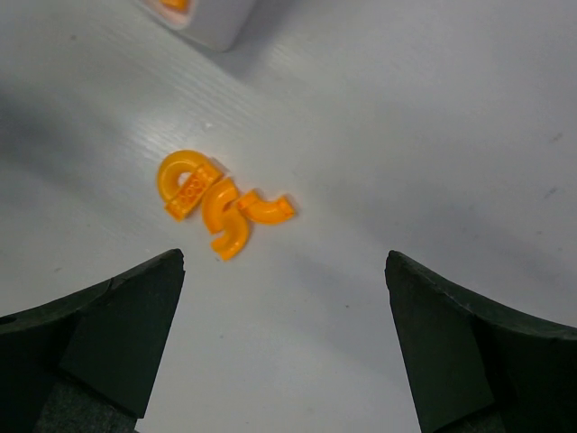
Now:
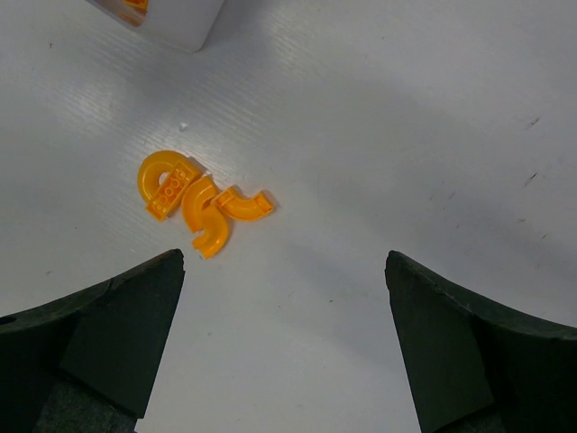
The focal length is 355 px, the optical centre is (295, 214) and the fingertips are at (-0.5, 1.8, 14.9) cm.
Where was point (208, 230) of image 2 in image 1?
[227, 232]
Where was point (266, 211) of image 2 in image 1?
[288, 215]
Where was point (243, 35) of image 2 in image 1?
[269, 39]
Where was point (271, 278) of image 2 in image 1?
[287, 282]
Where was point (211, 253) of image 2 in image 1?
[229, 255]
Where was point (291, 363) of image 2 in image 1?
[299, 368]
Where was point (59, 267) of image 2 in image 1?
[68, 264]
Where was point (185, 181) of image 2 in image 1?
[206, 182]
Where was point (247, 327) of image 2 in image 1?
[259, 331]
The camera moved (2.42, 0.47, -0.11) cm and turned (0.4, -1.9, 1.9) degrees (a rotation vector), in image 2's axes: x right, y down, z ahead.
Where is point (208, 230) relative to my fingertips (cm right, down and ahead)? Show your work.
In image 1: (227, 232)
Lens distortion: small
Corrected for the turn = (227, 232) rotated by (-0.4, 1.9, -1.9) degrees = (240, 236)
Shift in x = 240 - 208 = 32 px
Pixels from centre = 240 - 295 = -55 px
Depth = (focal length * move right - pixels from centre * move ahead) / shift = (355 * 2.42 - (-55) * (-0.11)) / 32 = (859.1 - 6.05) / 32 = 853.05 / 32 = 26.7 cm
Right of the camera = (x - centre x) * depth / focal length = (208 - 295) * 26.7 / 355 = -6.5 cm
Down from the camera = (y - centre y) * depth / focal length = (230 - 214) * 26.7 / 355 = 1.2 cm
From the fingertips = (right, down, depth) - fingertips = (-6.5, 1.2, 26.7) - (-0.5, 1.8, 14.9) = (-6.0, -0.6, 11.8) cm
Between the fingers? no
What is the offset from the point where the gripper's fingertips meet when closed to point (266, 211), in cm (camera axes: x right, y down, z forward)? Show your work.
In image 1: (288, 215)
Lens distortion: small
Corrected for the turn = (288, 215) rotated by (-0.4, 1.9, -1.9) degrees = (300, 218)
Shift in x = 300 - 266 = 34 px
Pixels from centre = 300 - 295 = 5 px
Depth = (focal length * move right - pixels from centre * move ahead) / shift = (355 * 2.42 - 5 * (-0.11)) / 34 = (859.1 - (-0.55)) / 34 = 859.65 / 34 = 25.3 cm
Right of the camera = (x - centre x) * depth / focal length = (266 - 295) * 25.3 / 355 = -2.1 cm
Down from the camera = (y - centre y) * depth / focal length = (211 - 214) * 25.3 / 355 = -0.2 cm
From the fingertips = (right, down, depth) - fingertips = (-2.1, -0.2, 25.3) - (-0.5, 1.8, 14.9) = (-1.6, -2.0, 10.4) cm
Between the fingers? no
